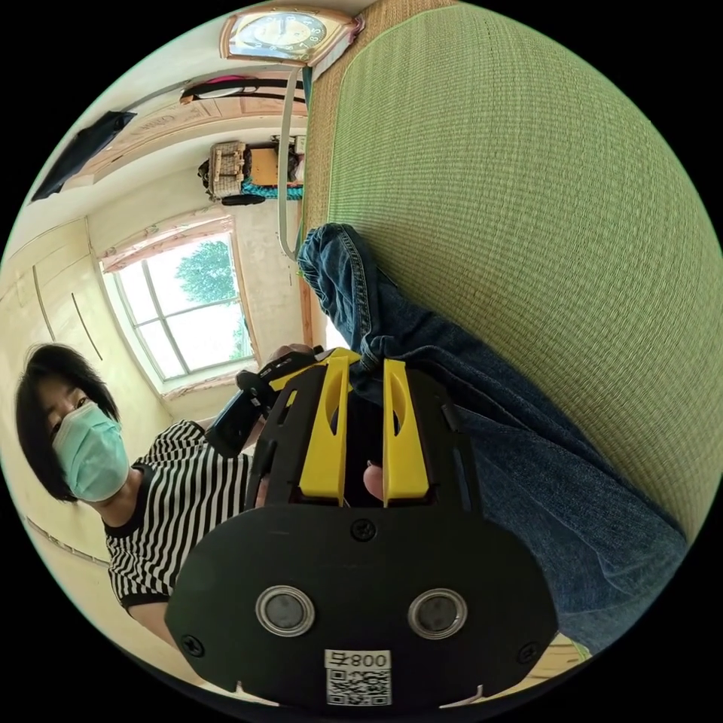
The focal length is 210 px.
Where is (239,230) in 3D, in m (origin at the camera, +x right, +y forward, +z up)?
(-1.684, 2.219, 1.852)

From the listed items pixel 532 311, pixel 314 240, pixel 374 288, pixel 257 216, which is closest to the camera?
pixel 532 311

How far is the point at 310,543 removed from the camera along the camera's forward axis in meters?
0.041

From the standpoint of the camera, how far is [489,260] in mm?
179

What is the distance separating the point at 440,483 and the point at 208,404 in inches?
179.52

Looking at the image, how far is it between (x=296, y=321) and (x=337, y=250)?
3.550 m

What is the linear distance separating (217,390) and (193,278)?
2015 mm

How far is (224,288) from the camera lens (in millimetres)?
2725

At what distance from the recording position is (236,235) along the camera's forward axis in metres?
2.246

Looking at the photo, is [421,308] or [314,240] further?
[314,240]

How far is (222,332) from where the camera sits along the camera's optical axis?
315.0 cm

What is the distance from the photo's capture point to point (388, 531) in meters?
0.045

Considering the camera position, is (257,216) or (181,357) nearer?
(257,216)

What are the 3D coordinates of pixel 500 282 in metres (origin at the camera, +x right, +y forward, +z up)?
(0.136, 0.175, 0.085)

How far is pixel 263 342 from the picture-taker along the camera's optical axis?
3527mm

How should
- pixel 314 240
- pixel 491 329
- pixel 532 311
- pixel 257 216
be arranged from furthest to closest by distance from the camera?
pixel 257 216 → pixel 314 240 → pixel 491 329 → pixel 532 311

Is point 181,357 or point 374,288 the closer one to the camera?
point 374,288

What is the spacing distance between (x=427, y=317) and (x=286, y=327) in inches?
145.47

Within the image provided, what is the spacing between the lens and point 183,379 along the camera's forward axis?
10.225ft

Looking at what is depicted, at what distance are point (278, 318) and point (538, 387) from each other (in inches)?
146.91

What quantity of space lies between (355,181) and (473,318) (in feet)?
1.276

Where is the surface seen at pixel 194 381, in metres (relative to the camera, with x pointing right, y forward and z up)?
(-3.102, 3.137, -0.249)

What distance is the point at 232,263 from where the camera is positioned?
8.347ft
